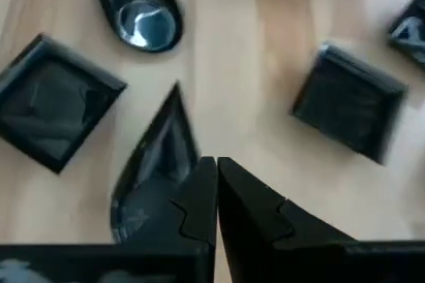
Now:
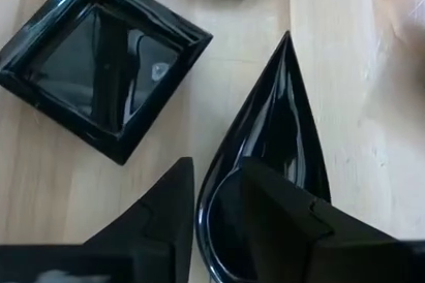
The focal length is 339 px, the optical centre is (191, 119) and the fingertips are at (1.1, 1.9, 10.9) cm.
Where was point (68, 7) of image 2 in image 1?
[28, 66]
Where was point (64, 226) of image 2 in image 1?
[18, 225]
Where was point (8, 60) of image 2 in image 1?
out of view
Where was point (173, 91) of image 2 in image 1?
[95, 124]
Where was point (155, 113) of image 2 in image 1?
[83, 139]
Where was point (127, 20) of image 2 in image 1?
[71, 73]
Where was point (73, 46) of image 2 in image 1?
[32, 92]
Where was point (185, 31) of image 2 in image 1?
[110, 81]
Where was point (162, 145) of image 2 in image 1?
[95, 161]
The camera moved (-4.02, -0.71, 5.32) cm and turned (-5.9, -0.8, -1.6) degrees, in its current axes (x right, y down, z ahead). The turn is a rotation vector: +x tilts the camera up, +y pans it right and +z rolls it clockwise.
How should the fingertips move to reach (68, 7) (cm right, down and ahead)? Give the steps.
In image 1: (28, 66)
Lens distortion: small
Corrected for the turn = (28, 66) rotated by (5.9, 0.8, 1.6) degrees = (32, 25)
Disparity in x = 32 − 68 = -36 px
Pixels from centre = 32 − 191 = -159 px
Depth = (focal length × move right − pixels from centre × move ahead) ÷ disparity = (339 × (-4.02) − (-159) × 5.32) ÷ (-36) = (-1362.78 − (-845.88)) ÷ (-36) = -516.9 ÷ (-36) = 14.4 cm
Right of the camera = (x − centre x) × depth ÷ focal length = (68 − 191) × 14.4 ÷ 339 = -5.2 cm
Down from the camera = (y − centre y) × depth ÷ focal length = (7 − 119) × 14.4 ÷ 339 = -4.8 cm
Offset = (right, down, depth) − fingertips = (-5.2, -4.8, 14.4) − (1.1, 1.9, 10.9) = (-6.3, -6.7, 3.5) cm
Between the fingers? no
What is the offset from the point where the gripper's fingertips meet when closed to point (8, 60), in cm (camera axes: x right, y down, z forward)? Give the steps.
In image 1: out of view, so can't triangulate
Depth by eye ≈ 12.7 cm
Right of the camera = (x − centre x) × depth ÷ focal length = (8 − 191) × 12.7 ÷ 339 = -6.9 cm
Down from the camera = (y − centre y) × depth ÷ focal length = (60 − 119) × 12.7 ÷ 339 = -2.2 cm
Offset = (right, down, depth) − fingertips = (-6.9, -2.2, 12.7) − (1.1, 1.9, 10.9) = (-8.0, -4.1, 1.8) cm
Between the fingers? no
